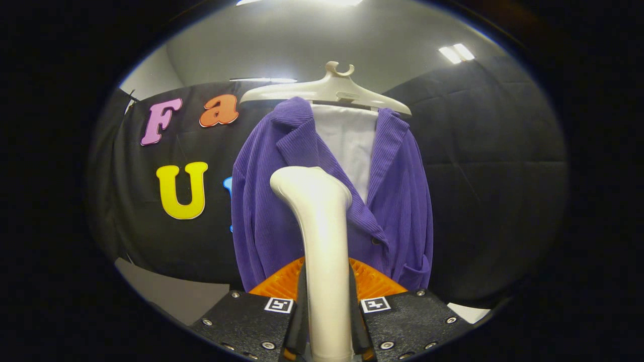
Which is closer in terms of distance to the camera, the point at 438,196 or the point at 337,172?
the point at 337,172

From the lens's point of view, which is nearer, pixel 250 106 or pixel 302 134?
pixel 302 134

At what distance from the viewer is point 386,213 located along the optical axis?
26.3 cm

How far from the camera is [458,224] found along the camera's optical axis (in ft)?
1.713

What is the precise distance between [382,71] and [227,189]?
2.612 m

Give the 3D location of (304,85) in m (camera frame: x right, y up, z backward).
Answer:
(-0.044, 0.229, -0.263)

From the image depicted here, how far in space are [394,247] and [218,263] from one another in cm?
80.0

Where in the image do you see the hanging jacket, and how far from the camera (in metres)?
(278, 204), 0.218 metres

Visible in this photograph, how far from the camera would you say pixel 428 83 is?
1.932 feet

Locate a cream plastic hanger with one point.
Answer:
[326,91]

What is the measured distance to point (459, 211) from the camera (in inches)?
20.71

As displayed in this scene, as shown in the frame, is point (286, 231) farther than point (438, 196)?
No

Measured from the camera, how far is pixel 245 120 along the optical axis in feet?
2.362

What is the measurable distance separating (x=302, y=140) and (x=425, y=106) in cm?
82.2

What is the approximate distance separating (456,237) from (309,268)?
0.730 m

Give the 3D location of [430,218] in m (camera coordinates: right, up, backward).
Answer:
(0.238, -0.081, -0.317)

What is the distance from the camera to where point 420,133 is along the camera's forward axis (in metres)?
0.719

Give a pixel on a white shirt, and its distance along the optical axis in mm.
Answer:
[349, 146], 266 mm

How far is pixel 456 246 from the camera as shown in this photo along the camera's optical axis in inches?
19.96

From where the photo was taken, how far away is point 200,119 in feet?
1.981
